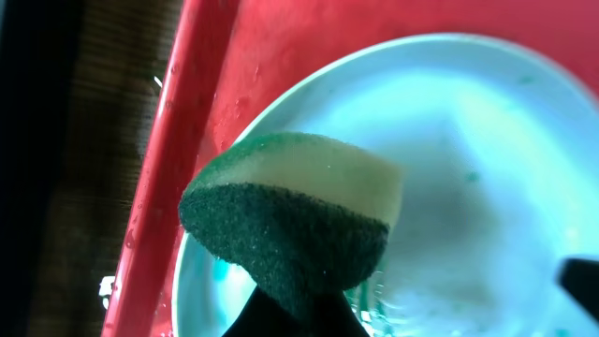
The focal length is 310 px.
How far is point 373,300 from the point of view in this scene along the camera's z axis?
13.1 centimetres

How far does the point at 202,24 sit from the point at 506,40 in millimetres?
122

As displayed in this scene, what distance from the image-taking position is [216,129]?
4.41 inches

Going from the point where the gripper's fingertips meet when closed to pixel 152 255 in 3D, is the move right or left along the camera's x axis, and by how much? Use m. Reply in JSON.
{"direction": "left", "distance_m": 0.051}

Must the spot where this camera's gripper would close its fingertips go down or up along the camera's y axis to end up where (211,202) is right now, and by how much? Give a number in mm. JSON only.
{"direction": "up", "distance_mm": 26}

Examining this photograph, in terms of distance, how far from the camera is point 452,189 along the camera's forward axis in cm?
12.9

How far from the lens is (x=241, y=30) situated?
0.355ft

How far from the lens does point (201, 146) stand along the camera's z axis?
0.112 metres

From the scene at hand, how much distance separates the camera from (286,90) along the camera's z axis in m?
0.114

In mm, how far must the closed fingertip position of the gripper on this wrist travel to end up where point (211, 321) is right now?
48

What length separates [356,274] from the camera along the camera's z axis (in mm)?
71

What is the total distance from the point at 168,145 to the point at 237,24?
4.9 centimetres

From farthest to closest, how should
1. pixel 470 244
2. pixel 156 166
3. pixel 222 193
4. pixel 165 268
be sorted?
pixel 470 244 > pixel 165 268 > pixel 156 166 > pixel 222 193

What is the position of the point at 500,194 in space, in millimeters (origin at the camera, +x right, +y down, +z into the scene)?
(88, 11, 132)

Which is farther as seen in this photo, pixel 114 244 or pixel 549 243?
pixel 549 243

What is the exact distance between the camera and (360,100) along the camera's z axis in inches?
4.52

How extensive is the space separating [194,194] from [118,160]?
0.173 ft

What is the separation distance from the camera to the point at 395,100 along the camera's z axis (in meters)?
0.116

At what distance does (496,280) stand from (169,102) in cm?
15.8

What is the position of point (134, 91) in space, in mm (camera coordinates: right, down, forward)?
(-59, -28, 107)

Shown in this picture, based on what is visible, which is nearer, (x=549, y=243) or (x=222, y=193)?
(x=222, y=193)

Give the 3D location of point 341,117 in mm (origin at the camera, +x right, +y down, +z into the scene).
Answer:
(15, -20, 115)

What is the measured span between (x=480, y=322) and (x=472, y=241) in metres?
0.041

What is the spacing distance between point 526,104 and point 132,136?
151mm

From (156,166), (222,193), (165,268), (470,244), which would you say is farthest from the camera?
(470,244)

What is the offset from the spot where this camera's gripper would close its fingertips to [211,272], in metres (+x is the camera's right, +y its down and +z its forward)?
(-0.033, 0.006, 0.020)

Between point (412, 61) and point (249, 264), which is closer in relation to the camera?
point (249, 264)
